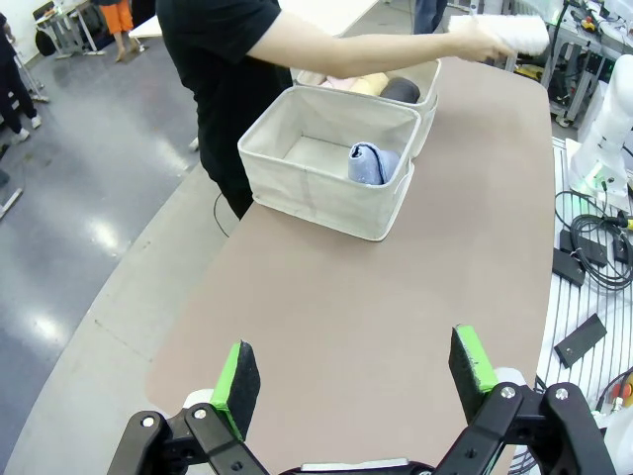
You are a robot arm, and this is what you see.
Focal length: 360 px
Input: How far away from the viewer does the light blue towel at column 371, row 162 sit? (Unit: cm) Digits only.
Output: 50.7
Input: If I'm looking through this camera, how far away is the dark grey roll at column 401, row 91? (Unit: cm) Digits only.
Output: 74.9
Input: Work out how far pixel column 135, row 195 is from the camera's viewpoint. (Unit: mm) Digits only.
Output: 1978
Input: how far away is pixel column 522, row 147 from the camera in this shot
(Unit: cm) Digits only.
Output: 74.1
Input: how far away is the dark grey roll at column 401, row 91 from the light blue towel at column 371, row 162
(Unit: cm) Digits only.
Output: 34.9
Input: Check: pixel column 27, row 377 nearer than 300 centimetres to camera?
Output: yes
